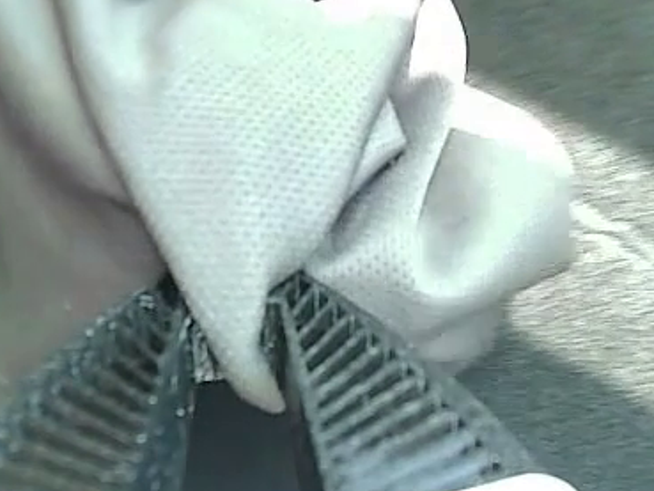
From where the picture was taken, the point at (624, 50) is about 0.227 m away.
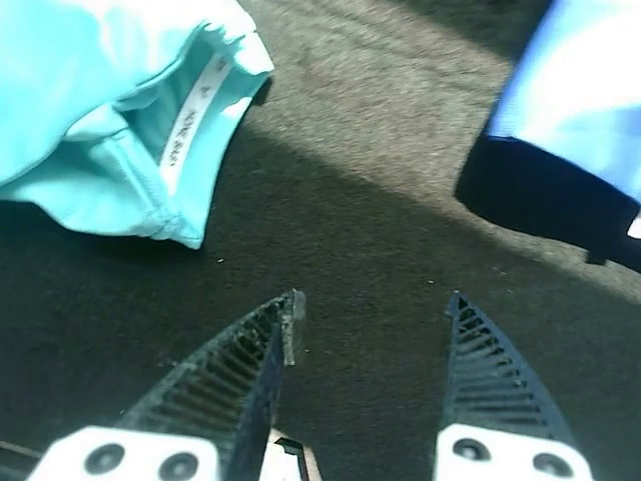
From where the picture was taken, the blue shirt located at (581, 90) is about 0.174 m away.
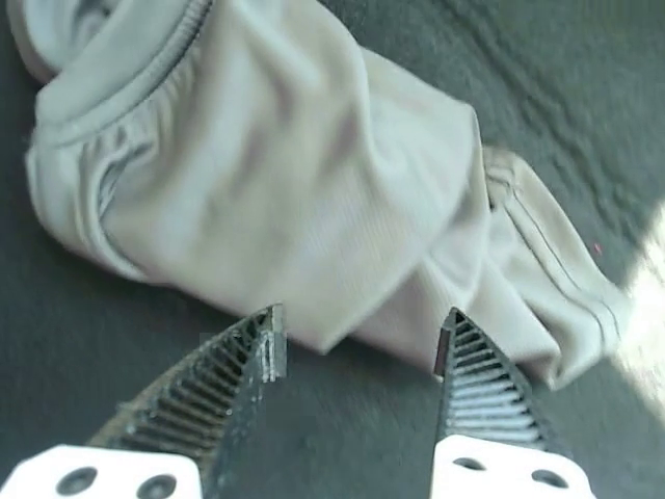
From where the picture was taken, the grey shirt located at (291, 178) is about 0.157 m away.
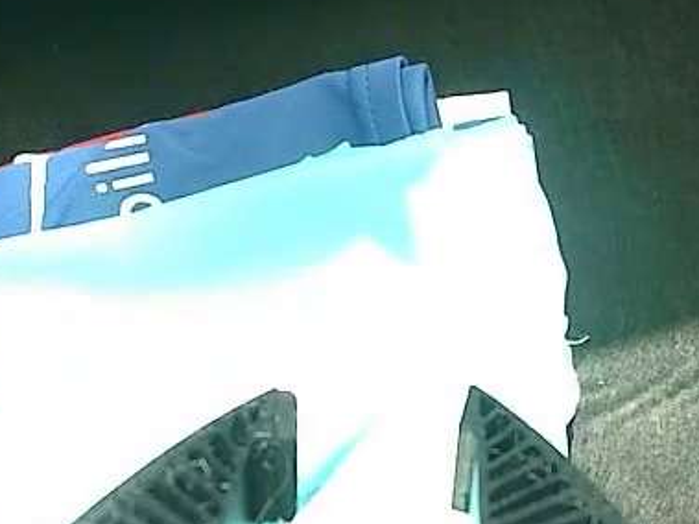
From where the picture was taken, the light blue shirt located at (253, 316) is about 0.233 m away.
